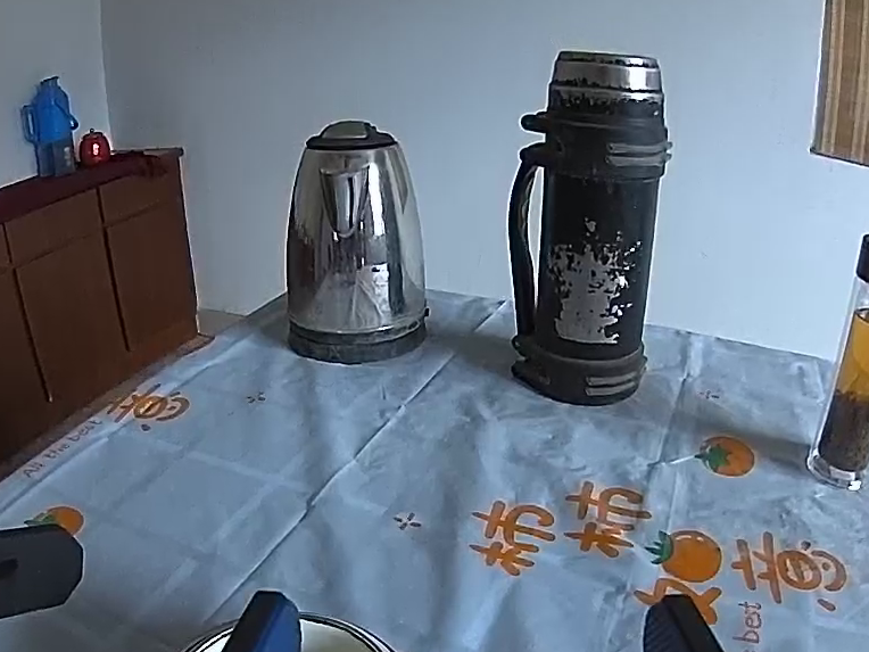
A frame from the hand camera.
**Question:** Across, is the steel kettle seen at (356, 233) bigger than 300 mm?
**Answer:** No.

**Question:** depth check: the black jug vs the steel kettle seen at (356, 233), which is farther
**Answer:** steel kettle

